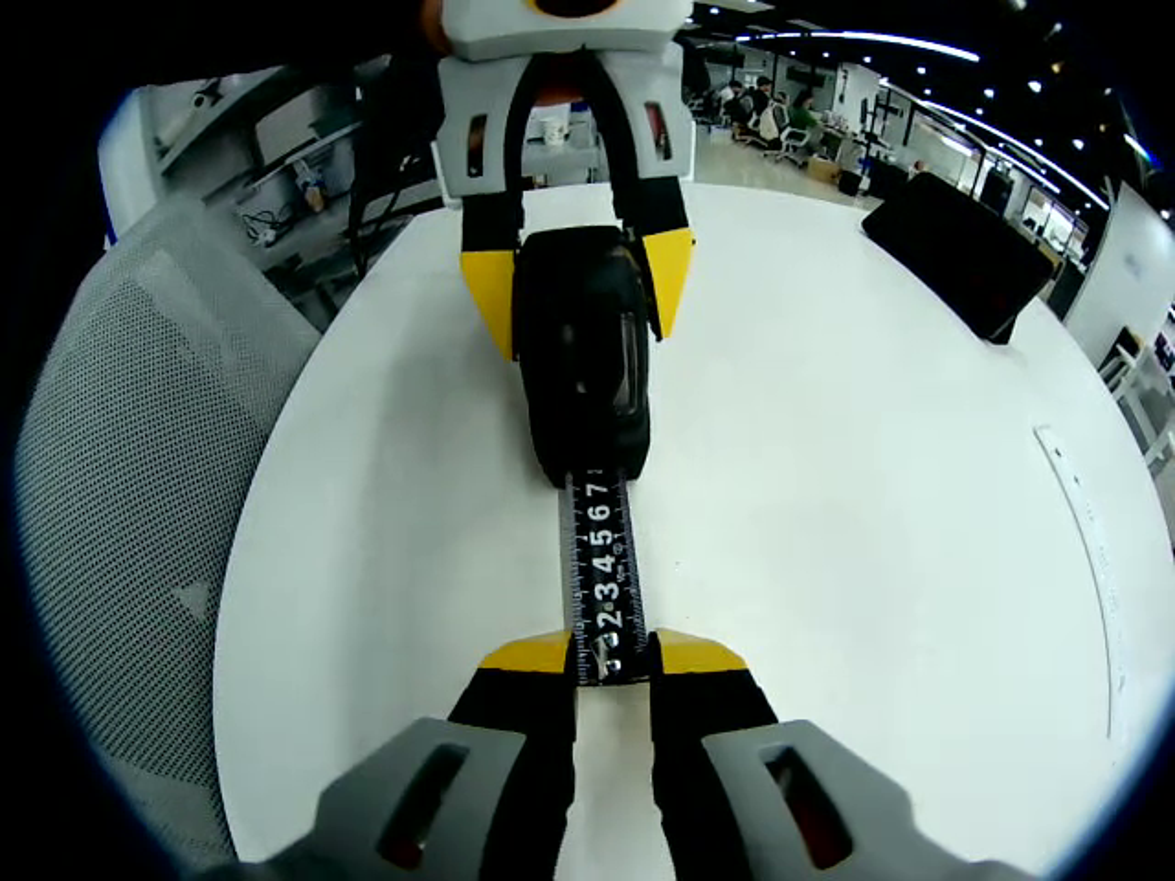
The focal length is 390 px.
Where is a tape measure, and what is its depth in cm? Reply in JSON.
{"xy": [610, 634], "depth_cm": 11.3}
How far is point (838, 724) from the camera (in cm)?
9.6
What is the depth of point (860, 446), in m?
0.17
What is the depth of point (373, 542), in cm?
14.7
